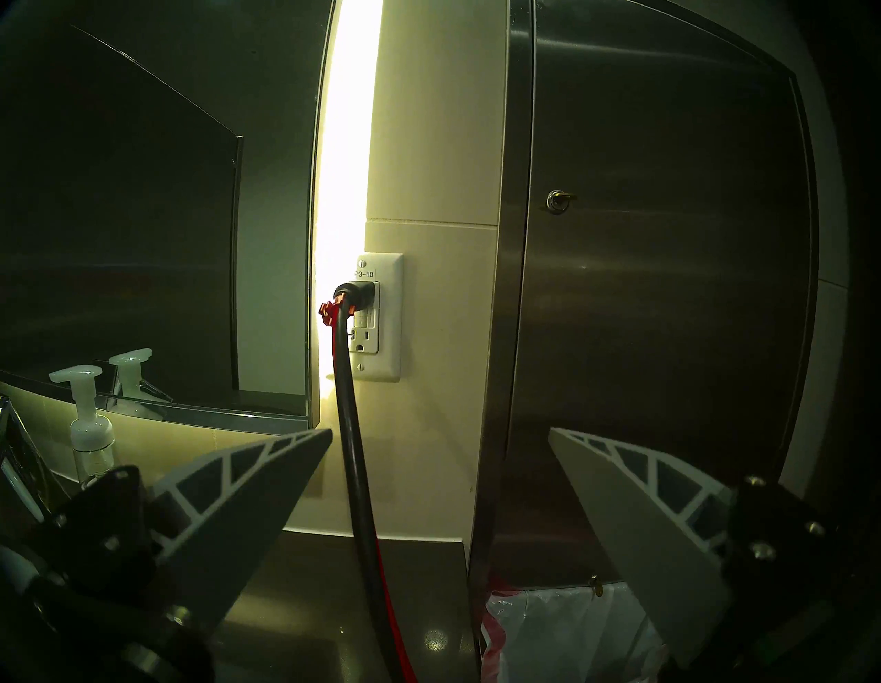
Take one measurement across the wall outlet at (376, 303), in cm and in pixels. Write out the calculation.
Actual size ≈ 12.0 cm
Edges: (374, 380), (378, 252)
Size in the image = sqrt((378 - 374)^2 + (380 - 252)^2) = 128 px
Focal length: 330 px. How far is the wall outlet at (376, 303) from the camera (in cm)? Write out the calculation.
Distance = focal length * actual size / size in the image = 330 * 12.0 / 128 = 30.9 cm
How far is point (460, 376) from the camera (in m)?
0.33
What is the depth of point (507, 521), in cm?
36.3
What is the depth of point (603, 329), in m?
0.32
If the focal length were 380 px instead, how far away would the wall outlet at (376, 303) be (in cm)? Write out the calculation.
Distance = focal length * actual size / size in the image = 380 * 12.0 / 128 = 35.6 cm
